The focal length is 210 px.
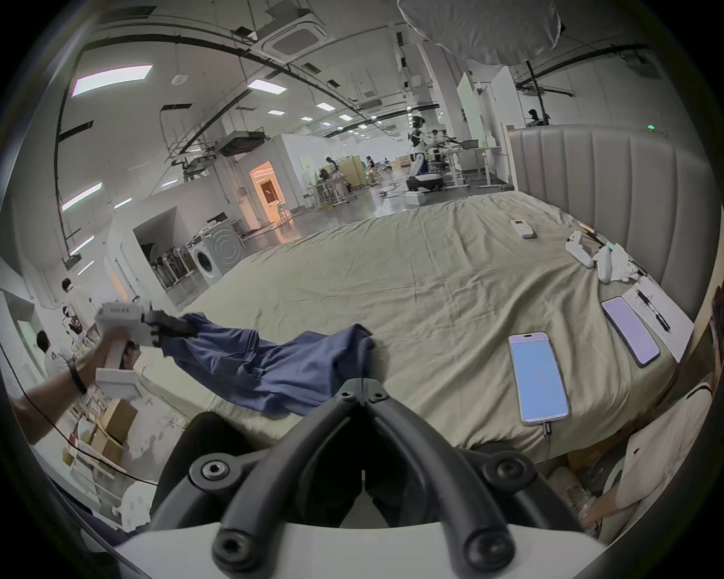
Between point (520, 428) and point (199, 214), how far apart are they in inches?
340.51

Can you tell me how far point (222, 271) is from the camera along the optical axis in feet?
8.25

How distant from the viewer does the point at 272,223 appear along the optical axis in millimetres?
6994

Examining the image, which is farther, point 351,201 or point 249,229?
point 249,229

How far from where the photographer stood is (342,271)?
68.9 cm

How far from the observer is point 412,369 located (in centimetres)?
31.7

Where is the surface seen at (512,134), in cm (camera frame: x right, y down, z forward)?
(76.3, -79.1, 71.4)

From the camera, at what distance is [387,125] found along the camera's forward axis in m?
6.06

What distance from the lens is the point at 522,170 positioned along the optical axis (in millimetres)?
768

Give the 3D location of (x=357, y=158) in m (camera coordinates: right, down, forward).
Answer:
(-0.174, -4.544, 6.534)

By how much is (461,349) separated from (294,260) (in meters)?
0.85

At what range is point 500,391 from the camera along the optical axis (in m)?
0.23

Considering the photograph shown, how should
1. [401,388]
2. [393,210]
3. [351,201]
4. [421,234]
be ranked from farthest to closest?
[351,201]
[393,210]
[421,234]
[401,388]

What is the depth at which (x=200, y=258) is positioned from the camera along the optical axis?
97.41 inches

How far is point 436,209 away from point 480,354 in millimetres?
878

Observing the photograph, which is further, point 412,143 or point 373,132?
point 373,132

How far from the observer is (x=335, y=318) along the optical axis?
48.8 cm

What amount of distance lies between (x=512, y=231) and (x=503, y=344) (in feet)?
1.55

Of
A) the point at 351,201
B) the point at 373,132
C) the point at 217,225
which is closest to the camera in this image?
the point at 217,225

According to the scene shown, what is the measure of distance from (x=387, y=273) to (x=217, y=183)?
29.008ft

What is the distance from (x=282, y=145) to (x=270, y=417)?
26.383ft

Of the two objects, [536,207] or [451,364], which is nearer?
[451,364]

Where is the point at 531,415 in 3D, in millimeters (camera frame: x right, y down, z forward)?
(212, 158, 182)
